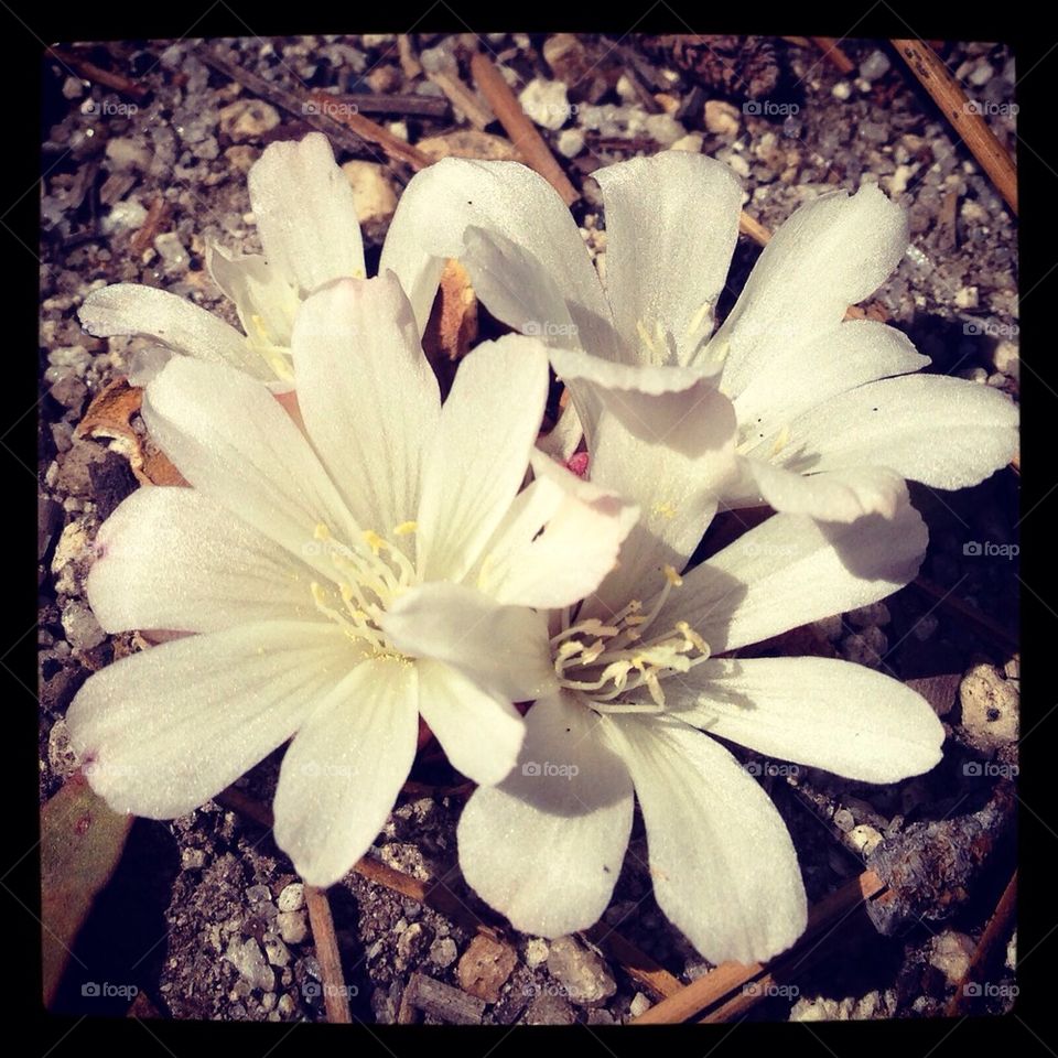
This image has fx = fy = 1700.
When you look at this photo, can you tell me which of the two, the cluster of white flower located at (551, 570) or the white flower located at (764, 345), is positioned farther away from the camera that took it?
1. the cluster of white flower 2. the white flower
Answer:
2. the white flower
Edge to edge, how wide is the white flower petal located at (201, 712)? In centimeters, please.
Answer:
1 cm
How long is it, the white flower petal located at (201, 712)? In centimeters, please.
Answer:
2 cm
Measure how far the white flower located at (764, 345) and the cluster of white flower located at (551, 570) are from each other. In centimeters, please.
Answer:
3 cm
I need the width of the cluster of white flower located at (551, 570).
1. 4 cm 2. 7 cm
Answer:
2. 7 cm
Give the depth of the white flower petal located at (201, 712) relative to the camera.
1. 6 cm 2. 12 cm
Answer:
2. 12 cm
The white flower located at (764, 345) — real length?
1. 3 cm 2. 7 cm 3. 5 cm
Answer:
3. 5 cm
